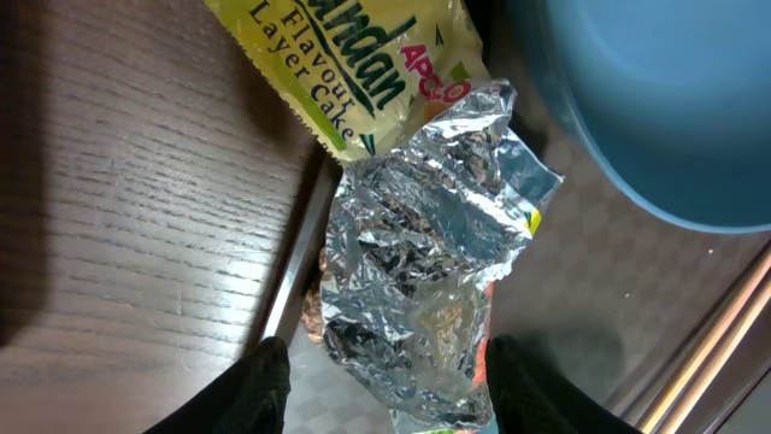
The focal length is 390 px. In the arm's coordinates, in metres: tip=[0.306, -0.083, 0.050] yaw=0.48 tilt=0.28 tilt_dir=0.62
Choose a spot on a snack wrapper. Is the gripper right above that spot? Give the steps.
Snack wrapper: at (370, 62)
Going straight down, the gripper lands at: (374, 329)
Gap right in the picture ≈ 0.005 m
Gap up in the picture ≈ 0.066 m
Picture right, in the arm's axes = (cos(yaw), sin(yaw)) = (cos(0.48), sin(0.48)) = (0.887, 0.462)
Picture up, in the arm's axes = (-sin(yaw), cos(yaw)) = (-0.462, 0.887)
Move = gap right * picture right + gap up * picture up = 0.005 * (0.887, 0.462) + 0.066 * (-0.462, 0.887) = (-0.026, 0.061) m
Target = tip + move = (0.306, -0.083) + (-0.026, 0.061) = (0.280, -0.022) m
Length of the move = sqrt((-0.026)^2 + 0.061^2) = 0.066 m
Lined up (within 0.02 m)? 0.066 >= 0.02, so no
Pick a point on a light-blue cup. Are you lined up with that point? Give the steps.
Light-blue cup: at (648, 66)
Going straight down, the gripper lands at: (374, 329)
Gap right in the picture ≈ 0.118 m
Gap up in the picture ≈ 0.064 m
Picture right, in the arm's axes = (cos(yaw), sin(yaw)) = (cos(0.48), sin(0.48)) = (0.887, 0.462)
Picture up, in the arm's axes = (-sin(yaw), cos(yaw)) = (-0.462, 0.887)
Move = gap right * picture right + gap up * picture up = 0.118 * (0.887, 0.462) + 0.064 * (-0.462, 0.887) = (0.075, 0.111) m
Target = tip + move = (0.306, -0.083) + (0.075, 0.111) = (0.381, 0.028) m
Length of the move = sqrt(0.075^2 + 0.111^2) = 0.134 m
Lined up (within 0.02 m)? 0.134 >= 0.02, so no
